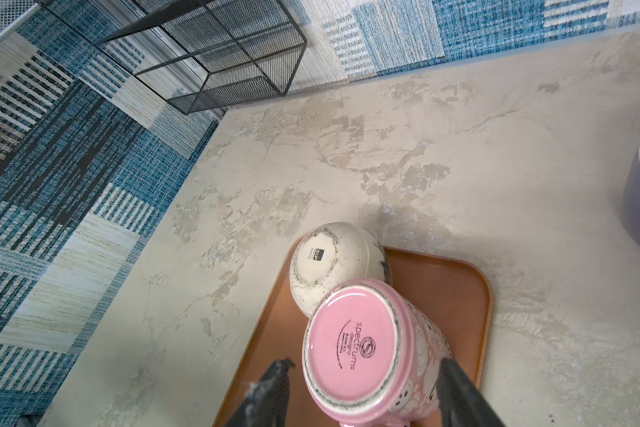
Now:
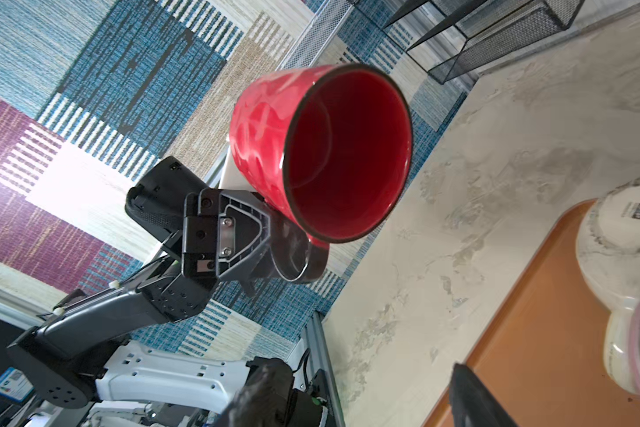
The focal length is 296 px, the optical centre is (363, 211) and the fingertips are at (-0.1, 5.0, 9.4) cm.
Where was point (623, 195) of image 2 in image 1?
[309, 243]
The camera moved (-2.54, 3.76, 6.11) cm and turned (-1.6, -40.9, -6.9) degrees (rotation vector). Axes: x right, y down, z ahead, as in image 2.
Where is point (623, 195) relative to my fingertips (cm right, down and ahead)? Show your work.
In image 1: (309, 243)
Lens distortion: small
With the camera's turn undone = (309, 243) rotated by (1.6, 40.9, 6.9) degrees = (533, 245)
Shift in x = 533 - 623 = -90 px
Pixels from centre = 533 - 363 = 170 px
Depth = (focal length × move right - pixels from centre × move ahead) / shift = (296 × (-2.54) - 170 × 6.11) / (-90) = (-751.84 - 1038.7) / (-90) = -1790.54 / (-90) = 19.9 cm
Right of the camera = (x - centre x) × depth / focal length = (623 - 363) × 19.9 / 296 = 17.5 cm
Down from the camera = (y - centre y) × depth / focal length = (195 - 211) × 19.9 / 296 = -1.1 cm
Offset = (right, down, depth) - fingertips = (17.5, -1.1, 19.9) - (-0.1, 5.0, 9.4) = (17.6, -6.1, 10.5) cm
Between the fingers? no
